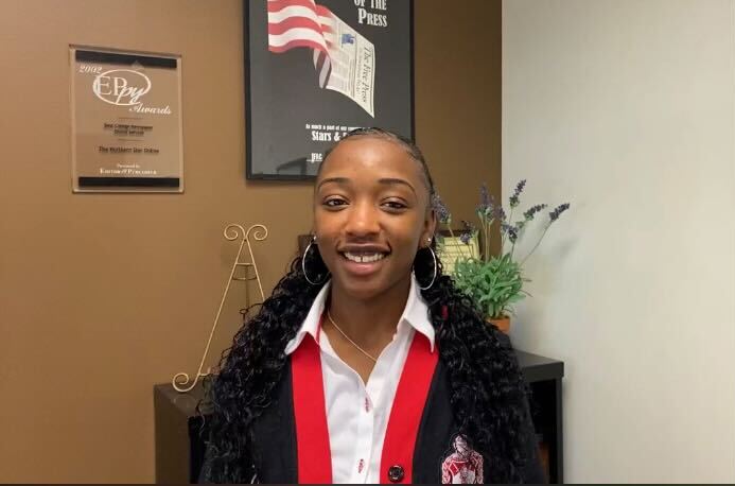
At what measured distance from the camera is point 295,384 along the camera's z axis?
1.10m

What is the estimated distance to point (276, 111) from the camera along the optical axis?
1.92 meters

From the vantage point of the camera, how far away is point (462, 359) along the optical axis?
1.14 meters

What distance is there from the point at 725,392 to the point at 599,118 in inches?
31.4

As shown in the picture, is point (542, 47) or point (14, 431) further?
point (542, 47)

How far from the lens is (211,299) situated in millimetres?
1850

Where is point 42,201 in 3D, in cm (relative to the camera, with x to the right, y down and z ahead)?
(-79, -10, 163)

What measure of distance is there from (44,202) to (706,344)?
1655 mm

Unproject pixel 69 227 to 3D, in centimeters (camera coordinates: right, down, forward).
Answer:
(-74, -4, 166)

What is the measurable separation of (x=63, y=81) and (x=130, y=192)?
1.03 ft

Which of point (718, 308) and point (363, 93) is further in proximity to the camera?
point (363, 93)

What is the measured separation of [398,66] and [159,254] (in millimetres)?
951

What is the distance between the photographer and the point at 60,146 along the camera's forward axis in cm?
165

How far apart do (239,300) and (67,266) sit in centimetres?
46

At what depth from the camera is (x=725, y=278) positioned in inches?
63.1

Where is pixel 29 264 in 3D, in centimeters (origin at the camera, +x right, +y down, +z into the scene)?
(-82, 5, 162)

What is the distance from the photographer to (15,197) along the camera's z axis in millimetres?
1599

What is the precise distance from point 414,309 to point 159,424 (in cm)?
93

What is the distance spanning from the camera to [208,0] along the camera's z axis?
6.04ft

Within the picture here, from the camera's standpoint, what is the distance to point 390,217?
1.02 metres

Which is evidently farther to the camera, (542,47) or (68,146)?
(542,47)
